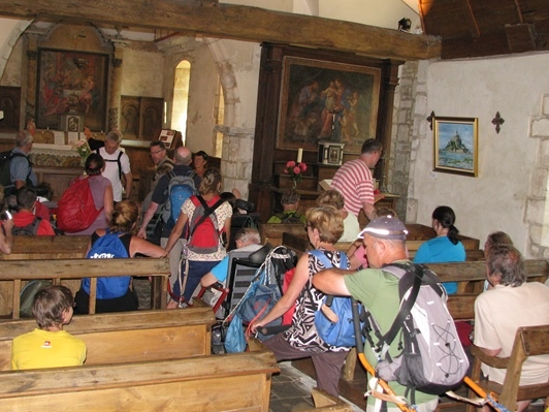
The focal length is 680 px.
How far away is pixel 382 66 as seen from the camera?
1182cm

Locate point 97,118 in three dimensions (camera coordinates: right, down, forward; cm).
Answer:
(-463, -229, 1776)

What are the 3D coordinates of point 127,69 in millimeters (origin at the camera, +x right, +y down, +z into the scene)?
(-3879, -3593, 17913)

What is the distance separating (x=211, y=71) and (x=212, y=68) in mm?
105

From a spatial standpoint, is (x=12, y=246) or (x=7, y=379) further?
(x=12, y=246)

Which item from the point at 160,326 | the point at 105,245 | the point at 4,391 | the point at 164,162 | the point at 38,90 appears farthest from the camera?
the point at 38,90

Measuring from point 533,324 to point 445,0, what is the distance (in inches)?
217

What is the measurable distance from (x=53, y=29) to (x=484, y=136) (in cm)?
1233

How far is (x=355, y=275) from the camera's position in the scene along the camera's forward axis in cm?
301

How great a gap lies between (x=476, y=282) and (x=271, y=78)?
18.8 ft

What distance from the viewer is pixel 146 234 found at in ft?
22.6

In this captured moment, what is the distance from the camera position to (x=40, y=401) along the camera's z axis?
2.89 m

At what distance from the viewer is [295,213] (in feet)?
25.0

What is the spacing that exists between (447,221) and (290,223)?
1949 mm

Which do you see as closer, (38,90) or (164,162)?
(164,162)

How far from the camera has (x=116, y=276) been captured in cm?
474

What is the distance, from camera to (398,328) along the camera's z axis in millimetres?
2896

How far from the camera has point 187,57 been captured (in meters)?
16.5

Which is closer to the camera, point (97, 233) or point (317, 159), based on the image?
point (97, 233)

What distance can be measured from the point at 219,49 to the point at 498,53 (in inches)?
198

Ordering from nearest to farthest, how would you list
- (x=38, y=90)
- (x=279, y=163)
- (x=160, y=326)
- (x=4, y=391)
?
1. (x=4, y=391)
2. (x=160, y=326)
3. (x=279, y=163)
4. (x=38, y=90)

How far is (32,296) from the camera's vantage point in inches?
193

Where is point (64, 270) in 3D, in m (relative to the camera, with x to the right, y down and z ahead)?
(-1.41, 0.43, 4.56)
